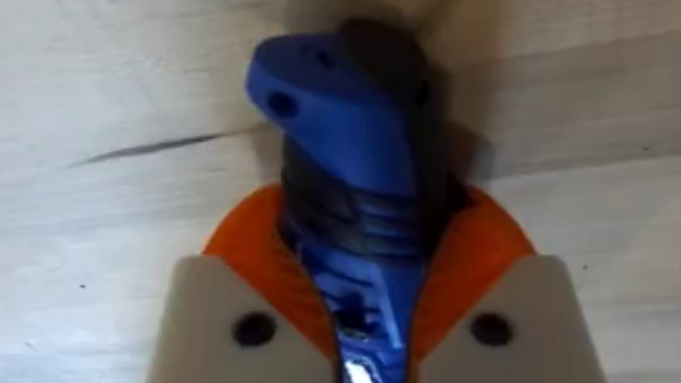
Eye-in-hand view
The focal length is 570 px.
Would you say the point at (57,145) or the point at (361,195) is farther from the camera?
The point at (57,145).
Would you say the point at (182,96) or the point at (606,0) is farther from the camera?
The point at (182,96).
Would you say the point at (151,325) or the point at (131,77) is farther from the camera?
The point at (151,325).
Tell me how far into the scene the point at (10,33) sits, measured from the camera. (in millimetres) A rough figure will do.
157 mm.
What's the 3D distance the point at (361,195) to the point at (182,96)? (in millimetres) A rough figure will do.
63 mm.
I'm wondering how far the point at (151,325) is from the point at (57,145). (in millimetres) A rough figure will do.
98 mm.
